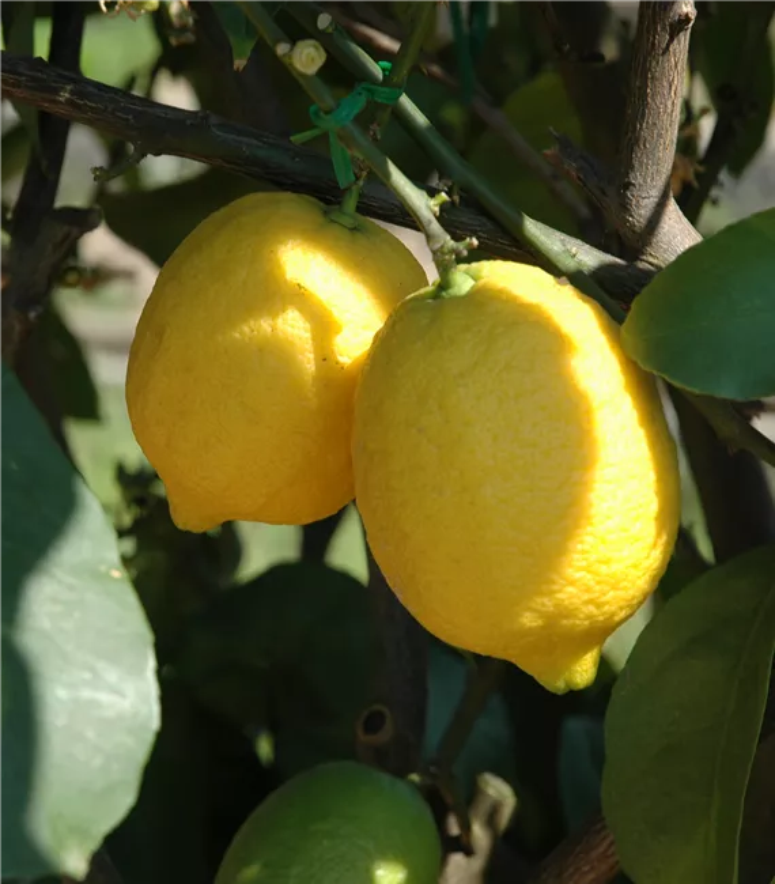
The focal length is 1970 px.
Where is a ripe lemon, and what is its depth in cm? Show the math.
Position in the image: (513, 469)
Endpoints: (464, 269), (566, 690)
Size in pixels = √((566 - 464)² + (690 - 269)²) = 433 px
Actual size ≈ 9.2 cm
Depth = focal length · actual size / size in pixels = 1970 · 9.2 / 433 = 41.9 cm
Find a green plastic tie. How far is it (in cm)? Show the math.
Position in the image: (344, 119)
Endpoints: (331, 157), (389, 63)
Size in pixels = √((389 - 331)² + (157 - 63)²) = 110 px
Actual size ≈ 2.4 cm
Depth = focal length · actual size / size in pixels = 1970 · 2.4 / 110 = 43.0 cm
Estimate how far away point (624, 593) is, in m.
0.43
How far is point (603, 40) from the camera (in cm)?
57.1
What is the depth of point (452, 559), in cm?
41.6
